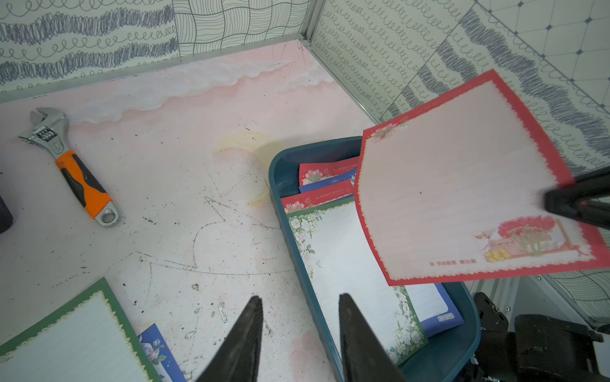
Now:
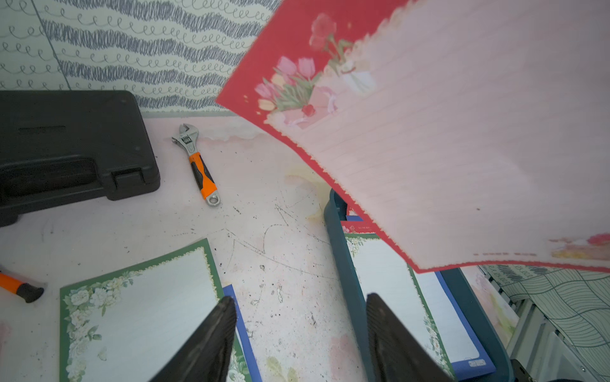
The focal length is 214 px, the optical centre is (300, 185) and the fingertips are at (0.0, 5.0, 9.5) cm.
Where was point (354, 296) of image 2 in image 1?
[308, 287]
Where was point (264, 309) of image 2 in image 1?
[203, 338]
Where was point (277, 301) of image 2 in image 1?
[220, 323]
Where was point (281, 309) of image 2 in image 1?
[226, 331]
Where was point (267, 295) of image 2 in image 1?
[206, 320]
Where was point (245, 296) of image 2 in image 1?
[176, 331]
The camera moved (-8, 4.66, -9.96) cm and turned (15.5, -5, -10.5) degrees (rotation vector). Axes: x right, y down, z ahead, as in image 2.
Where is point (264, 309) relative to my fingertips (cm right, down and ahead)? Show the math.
Same point in image 1: (203, 338)
Lens distortion: small
With the camera's turn undone = (203, 338) rotated by (-15.5, 5, 10.5) degrees = (165, 412)
Disparity in y = 412 - 309 = 103 px
Pixels from centre = 412 - 185 = 227 px
Depth = (focal length · move down - pixels from centre · move ahead) / disparity = (214 · 4.66 - 227 · (-9.96)) / 103 = (997.24 - (-2260.92)) / 103 = 3258.16 / 103 = 31.6 cm
Right of the camera ≈ -5.4 cm
Down from the camera ≈ 17.0 cm
Offset = (right, down, depth) - fingertips = (-5.4, 17.0, 31.6) - (0.0, 5.0, 9.5) = (-5.4, 12.0, 22.1) cm
Between the fingers? no
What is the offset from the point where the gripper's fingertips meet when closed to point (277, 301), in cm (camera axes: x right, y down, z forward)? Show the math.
Same point in image 1: (220, 323)
Lens distortion: small
With the camera's turn undone = (220, 323) rotated by (-15.5, 5, 10.5) degrees = (190, 395)
Disparity in y = 395 - 301 = 94 px
Pixels from centre = 395 - 185 = 210 px
Depth = (focal length · move down - pixels from centre · move ahead) / disparity = (214 · 4.66 - 210 · (-9.96)) / 94 = (997.24 - (-2091.6)) / 94 = 3088.84 / 94 = 32.9 cm
Right of the camera ≈ -3.6 cm
Down from the camera ≈ 16.6 cm
Offset = (right, down, depth) - fingertips = (-3.6, 16.6, 32.9) - (0.0, 5.0, 9.5) = (-3.6, 11.6, 23.4) cm
Between the fingers? no
